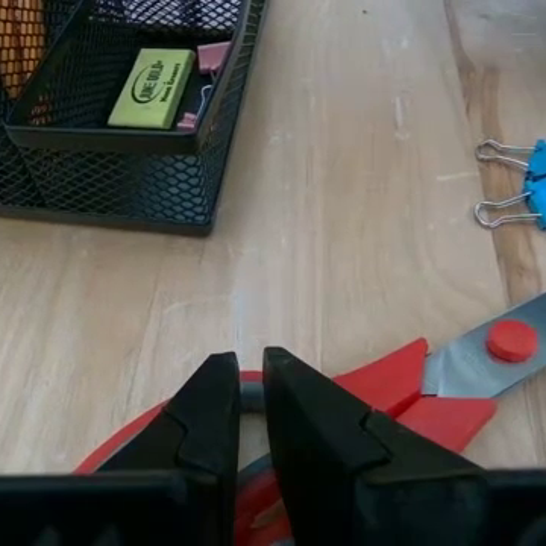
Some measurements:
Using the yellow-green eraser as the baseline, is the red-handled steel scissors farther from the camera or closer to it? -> Closer
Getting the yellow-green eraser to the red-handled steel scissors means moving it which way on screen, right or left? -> Right
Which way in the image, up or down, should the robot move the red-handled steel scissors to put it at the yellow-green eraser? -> Up
